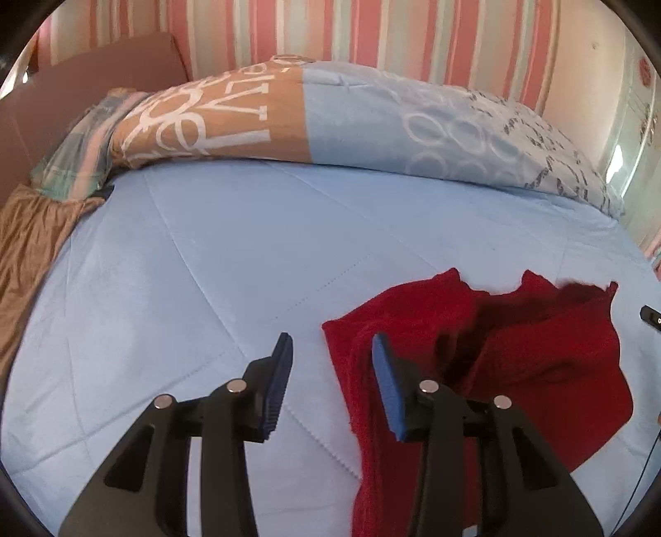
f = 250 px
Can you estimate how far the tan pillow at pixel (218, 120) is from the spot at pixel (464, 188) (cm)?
52.2
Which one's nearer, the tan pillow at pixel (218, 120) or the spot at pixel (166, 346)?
spot at pixel (166, 346)
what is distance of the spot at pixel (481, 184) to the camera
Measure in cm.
47.7
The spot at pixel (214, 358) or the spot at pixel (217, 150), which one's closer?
spot at pixel (214, 358)
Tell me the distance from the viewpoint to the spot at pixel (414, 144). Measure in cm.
42.6
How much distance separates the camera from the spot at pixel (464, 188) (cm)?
45.8
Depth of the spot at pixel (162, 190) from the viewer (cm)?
43.5
